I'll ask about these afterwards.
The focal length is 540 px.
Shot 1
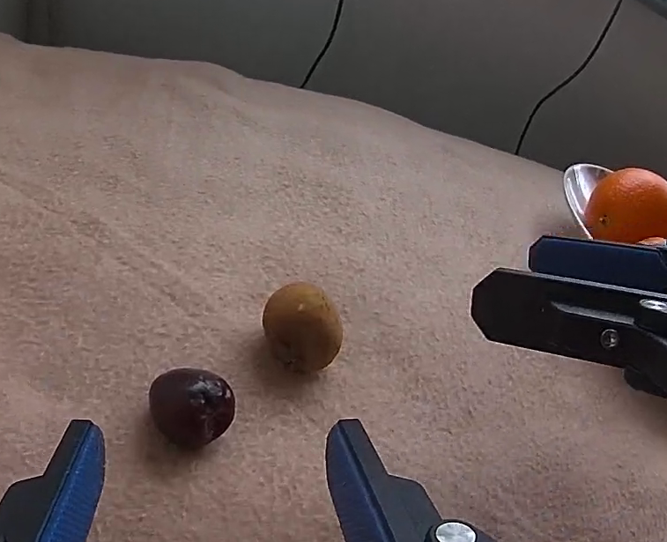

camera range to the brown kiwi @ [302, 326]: 17.4 cm.
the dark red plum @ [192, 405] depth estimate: 13.9 cm.
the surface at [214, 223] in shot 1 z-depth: 22.3 cm.
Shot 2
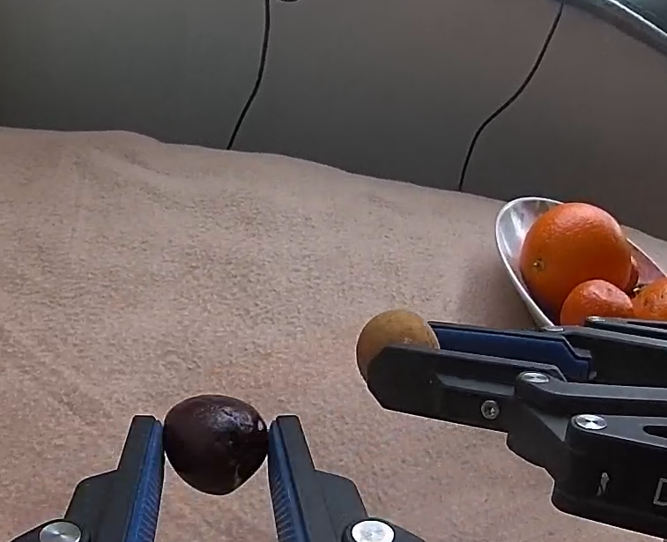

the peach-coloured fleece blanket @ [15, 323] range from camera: 19.0 cm.
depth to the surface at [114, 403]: 18.1 cm.
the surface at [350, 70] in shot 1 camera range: 47.8 cm.
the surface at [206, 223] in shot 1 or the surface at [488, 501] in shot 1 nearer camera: The surface at [488, 501] in shot 1.
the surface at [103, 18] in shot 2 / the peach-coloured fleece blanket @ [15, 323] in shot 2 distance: 31.2 cm.
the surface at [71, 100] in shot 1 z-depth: 25.5 cm.
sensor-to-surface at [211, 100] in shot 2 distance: 45.2 cm.
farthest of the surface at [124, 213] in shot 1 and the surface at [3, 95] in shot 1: The surface at [3, 95] in shot 1.
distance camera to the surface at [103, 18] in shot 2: 38.6 cm.
